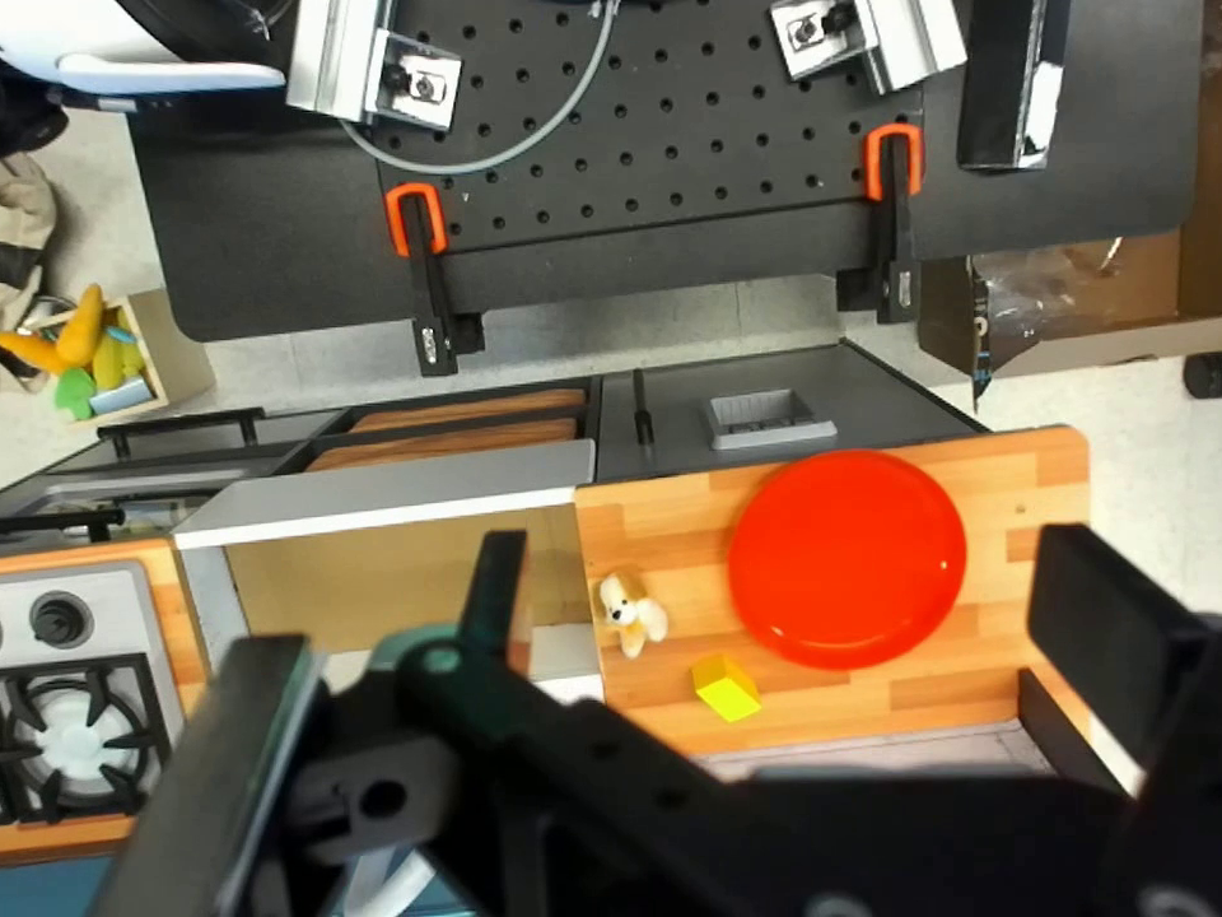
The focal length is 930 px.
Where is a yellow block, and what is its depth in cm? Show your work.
Pixel: (724, 689)
Edges: (700, 659), (748, 716)
Span in pixels = √((748 - 700)² + (716 - 659)²) = 75 px
True span ≈ 5.7 cm
Depth = focal length × true span / span in pixels = 930 × 5.7 / 75 = 70.7 cm
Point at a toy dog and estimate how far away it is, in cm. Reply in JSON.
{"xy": [632, 611], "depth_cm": 70.8}
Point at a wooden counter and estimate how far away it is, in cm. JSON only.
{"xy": [997, 473], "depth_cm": 70.7}
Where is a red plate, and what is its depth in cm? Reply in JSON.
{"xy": [848, 562], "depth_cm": 71.5}
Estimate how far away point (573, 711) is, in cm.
9.6
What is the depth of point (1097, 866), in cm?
8.3
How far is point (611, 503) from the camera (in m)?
0.720
